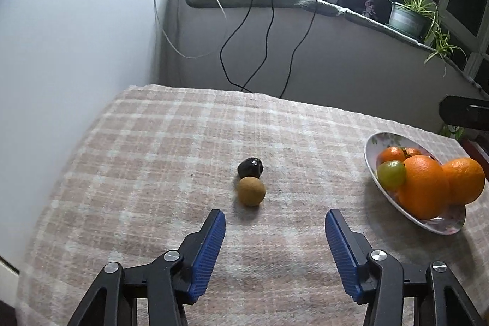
Suppose the image is mirrored so that its left and right trade places. Is the green round fruit near (x=390, y=172) then on the right or left side? Left.
From the viewpoint of someone facing the lens, which side is the small dark fruit near (x=251, y=167) on when compared to the green round fruit near (x=390, y=172), left or right? Right.
